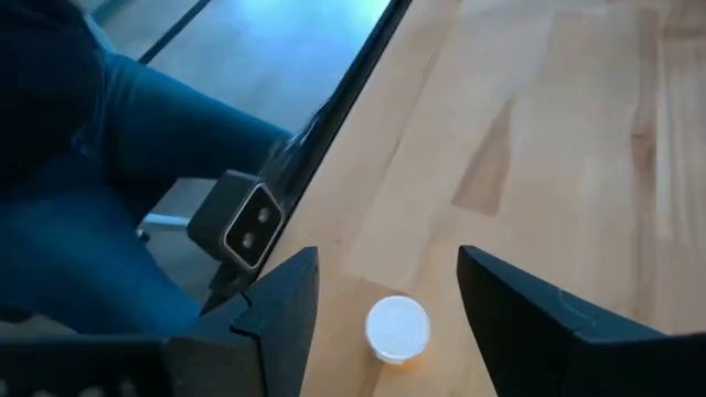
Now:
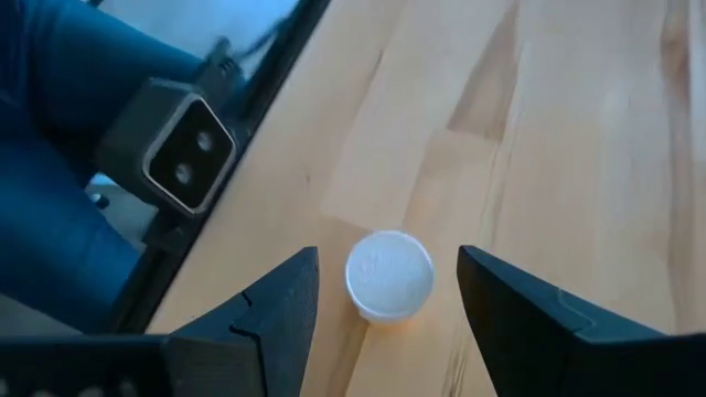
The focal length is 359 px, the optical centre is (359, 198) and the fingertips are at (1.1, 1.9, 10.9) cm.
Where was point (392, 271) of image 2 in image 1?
[400, 325]
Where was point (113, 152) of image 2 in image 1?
[202, 225]
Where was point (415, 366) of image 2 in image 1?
out of view
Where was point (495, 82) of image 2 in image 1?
[492, 163]
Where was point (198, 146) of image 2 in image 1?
[258, 219]
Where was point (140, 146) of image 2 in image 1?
[222, 222]
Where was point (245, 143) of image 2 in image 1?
[289, 213]
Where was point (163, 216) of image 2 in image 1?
[225, 268]
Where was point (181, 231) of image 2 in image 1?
[239, 281]
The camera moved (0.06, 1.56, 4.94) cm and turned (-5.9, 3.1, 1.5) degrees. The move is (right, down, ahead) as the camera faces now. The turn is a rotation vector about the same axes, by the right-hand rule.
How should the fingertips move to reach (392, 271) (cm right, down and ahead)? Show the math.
In image 1: (400, 325)
Lens distortion: small, but the shift is too small to rely on once the turn is undone
Depth ≈ 12.4 cm
Right of the camera = (x - centre x) × depth / focal length = (392 - 359) × 12.4 / 359 = 1.1 cm
Down from the camera = (y - centre y) × depth / focal length = (271 - 198) × 12.4 / 359 = 2.5 cm
From the fingertips = (right, down, depth) - fingertips = (1.1, 2.5, 12.4) - (1.1, 1.9, 10.9) = (0.0, 0.6, 1.5) cm
Between the fingers? maybe
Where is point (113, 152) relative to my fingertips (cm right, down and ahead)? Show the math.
In image 1: (202, 225)
Lens distortion: small
With the camera's turn undone = (202, 225) rotated by (5.9, -3.1, -1.5) degrees = (179, 193)
Parallax in x = 179 - 113 = 66 px
Pixels from centre = 179 - 359 = -180 px
Depth = (focal length × move right - pixels from centre × move ahead) / parallax = (359 × 0.06 - (-180) × 4.94) / 66 = (21.54 - (-889.2)) / 66 = 910.74 / 66 = 13.8 cm
Right of the camera = (x - centre x) × depth / focal length = (113 - 359) × 13.8 / 359 = -9.5 cm
Down from the camera = (y - centre y) × depth / focal length = (152 - 198) × 13.8 / 359 = -1.8 cm
From the fingertips = (right, down, depth) - fingertips = (-9.5, -1.8, 13.8) - (1.1, 1.9, 10.9) = (-10.6, -3.7, 2.9) cm
Between the fingers? no
